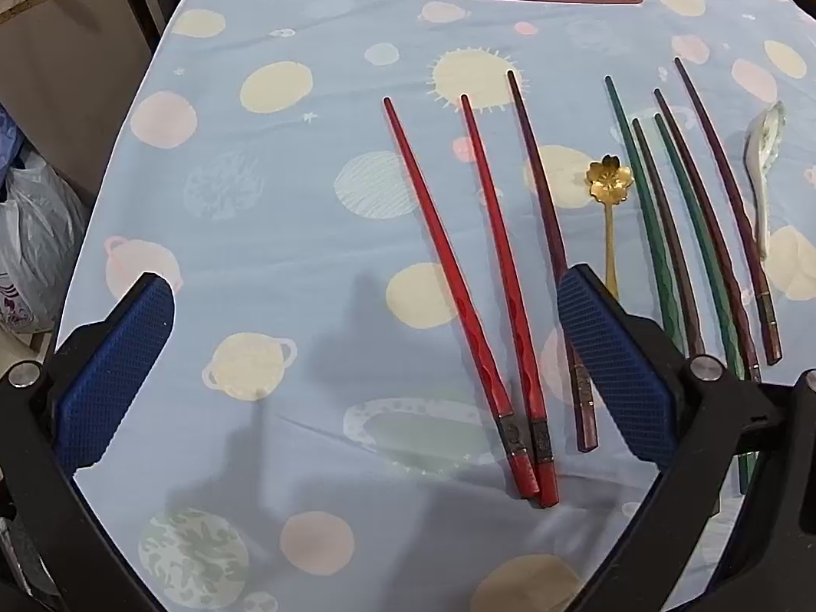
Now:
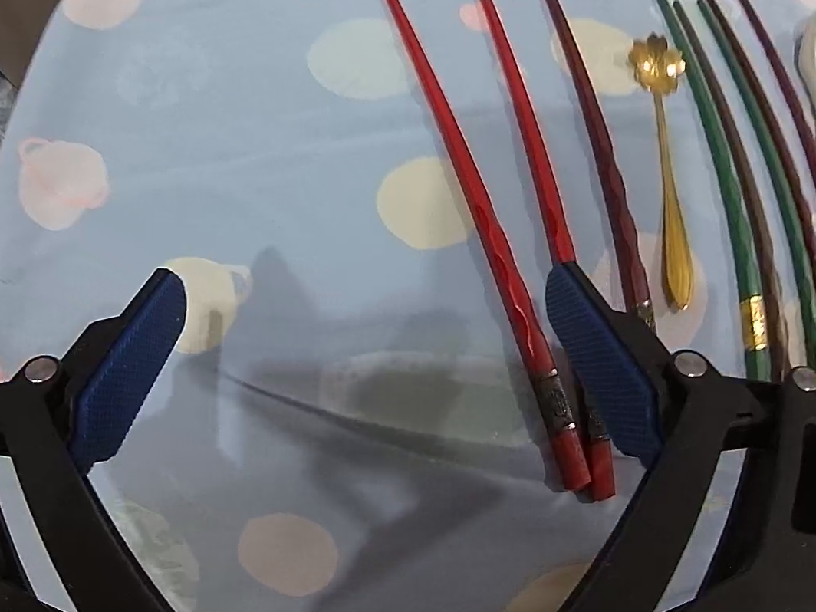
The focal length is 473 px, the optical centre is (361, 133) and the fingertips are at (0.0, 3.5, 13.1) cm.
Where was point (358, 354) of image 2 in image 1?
[370, 399]
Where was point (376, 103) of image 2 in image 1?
[387, 222]
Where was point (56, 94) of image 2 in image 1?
[131, 202]
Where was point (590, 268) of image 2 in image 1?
[541, 341]
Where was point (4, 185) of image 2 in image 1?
[92, 272]
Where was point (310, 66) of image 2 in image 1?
[336, 192]
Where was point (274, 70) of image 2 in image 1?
[309, 194]
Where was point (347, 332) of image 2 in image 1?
[362, 385]
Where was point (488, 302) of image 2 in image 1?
[464, 365]
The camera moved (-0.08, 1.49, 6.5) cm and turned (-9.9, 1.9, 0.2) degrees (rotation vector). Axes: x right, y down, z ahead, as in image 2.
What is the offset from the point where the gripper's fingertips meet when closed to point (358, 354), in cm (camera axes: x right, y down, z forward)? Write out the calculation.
In image 1: (370, 399)
Lens distortion: too large to triangulate
Estimated depth: about 13.2 cm
Right of the camera: about -0.1 cm
Down from the camera: about 6.7 cm
From the fingertips = (right, down, depth) - fingertips = (-0.1, 6.7, 13.2) - (0.0, 3.5, 13.1) = (-0.1, 3.2, 0.1) cm
Between the fingers? no
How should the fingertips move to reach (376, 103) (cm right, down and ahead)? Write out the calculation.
In image 1: (387, 222)
Lens distortion: small
Corrected for the turn = (387, 222) rotated by (9.9, -1.9, -0.2) degrees = (371, 139)
Shift in y = 139 - 103 = 36 px
Pixels from centre = 139 - 133 = 6 px
Depth = (focal length * move down - pixels from centre * move ahead) / shift = (473 * 1.49 - 6 * 6.5) / 36 = (704.77 - 39) / 36 = 665.77 / 36 = 18.5 cm
Right of the camera = (x - centre x) * depth / focal length = (376 - 361) * 18.5 / 473 = 0.6 cm
Down from the camera = (y - centre y) * depth / focal length = (103 - 133) * 18.5 / 473 = -1.2 cm
From the fingertips = (right, down, depth) - fingertips = (0.6, -1.2, 18.5) - (0.0, 3.5, 13.1) = (0.6, -4.7, 5.4) cm
Between the fingers? no
